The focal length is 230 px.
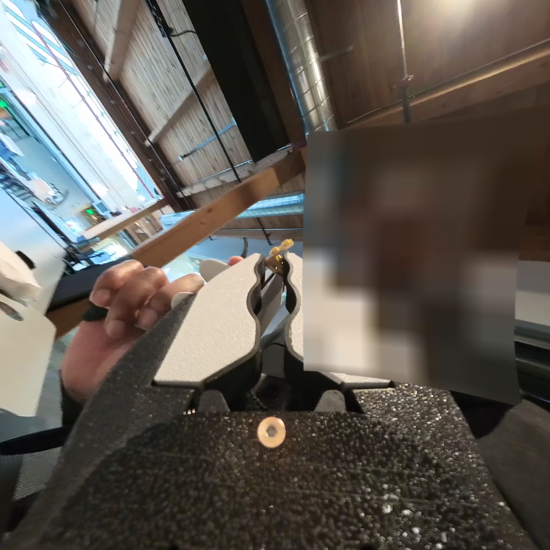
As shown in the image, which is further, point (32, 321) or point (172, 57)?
point (172, 57)

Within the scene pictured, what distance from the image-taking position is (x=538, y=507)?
6.04 inches

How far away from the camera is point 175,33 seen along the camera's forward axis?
2.94 metres

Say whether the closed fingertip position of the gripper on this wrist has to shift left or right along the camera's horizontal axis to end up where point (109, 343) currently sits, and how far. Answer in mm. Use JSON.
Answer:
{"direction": "left", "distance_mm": 136}

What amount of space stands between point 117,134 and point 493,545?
6.75m

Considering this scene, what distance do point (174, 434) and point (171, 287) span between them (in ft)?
0.51

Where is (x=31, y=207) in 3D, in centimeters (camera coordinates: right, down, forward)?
(-368.2, -102.6, 349.6)

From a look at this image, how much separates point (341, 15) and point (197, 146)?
3150mm

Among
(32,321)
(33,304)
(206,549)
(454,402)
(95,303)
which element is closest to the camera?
(206,549)

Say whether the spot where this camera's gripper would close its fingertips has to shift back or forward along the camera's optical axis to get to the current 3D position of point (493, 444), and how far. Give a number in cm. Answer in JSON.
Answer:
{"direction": "forward", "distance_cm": 5.3}

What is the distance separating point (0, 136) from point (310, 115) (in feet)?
16.75

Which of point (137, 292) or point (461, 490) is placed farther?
point (137, 292)

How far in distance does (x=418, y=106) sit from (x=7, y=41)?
649.6 centimetres

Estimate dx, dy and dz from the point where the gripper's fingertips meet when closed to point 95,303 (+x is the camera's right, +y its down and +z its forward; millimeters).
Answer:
(-132, 32, 28)

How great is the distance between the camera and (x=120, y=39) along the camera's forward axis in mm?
3632

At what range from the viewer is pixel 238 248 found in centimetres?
447.7

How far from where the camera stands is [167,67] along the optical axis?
11.611 feet

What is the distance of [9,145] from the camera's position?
3.82m

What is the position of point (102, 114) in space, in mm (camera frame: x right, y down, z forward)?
(-3578, -3346, 4800)

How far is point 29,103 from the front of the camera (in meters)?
4.14

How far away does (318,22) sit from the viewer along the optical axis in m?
2.01

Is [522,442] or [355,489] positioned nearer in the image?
[355,489]

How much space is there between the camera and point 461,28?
1515 mm

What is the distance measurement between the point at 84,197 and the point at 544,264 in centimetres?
704.5

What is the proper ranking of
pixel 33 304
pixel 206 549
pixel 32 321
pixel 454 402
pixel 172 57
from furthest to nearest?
pixel 172 57
pixel 33 304
pixel 32 321
pixel 454 402
pixel 206 549

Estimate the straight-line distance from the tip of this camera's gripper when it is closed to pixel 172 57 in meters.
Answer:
4.74

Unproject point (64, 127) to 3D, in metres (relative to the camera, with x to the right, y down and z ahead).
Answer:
(-4.103, -2.881, 4.494)
